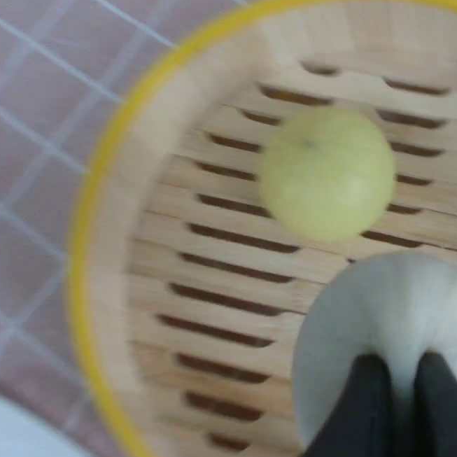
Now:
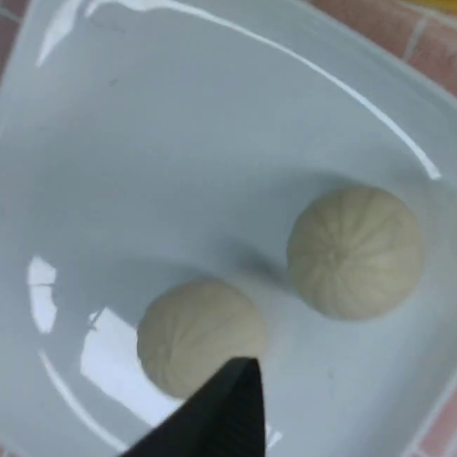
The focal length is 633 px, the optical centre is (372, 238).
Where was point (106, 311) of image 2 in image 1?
out of view
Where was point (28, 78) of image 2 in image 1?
out of view
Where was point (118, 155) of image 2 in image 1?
out of view
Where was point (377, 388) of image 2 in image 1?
out of view
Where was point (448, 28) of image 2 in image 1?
out of view
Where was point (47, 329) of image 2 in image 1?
out of view
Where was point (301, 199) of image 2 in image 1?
out of view
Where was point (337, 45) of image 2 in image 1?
out of view
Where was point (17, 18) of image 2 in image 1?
out of view
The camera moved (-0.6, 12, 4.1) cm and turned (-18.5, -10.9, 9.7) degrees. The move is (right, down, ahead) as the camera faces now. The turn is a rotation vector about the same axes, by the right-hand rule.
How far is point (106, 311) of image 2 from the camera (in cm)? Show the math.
Match in image 1: out of view, so can't triangulate
Depth ≈ 29.5 cm
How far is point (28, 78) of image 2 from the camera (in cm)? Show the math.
Match in image 1: out of view, so can't triangulate
Depth ≈ 28.5 cm
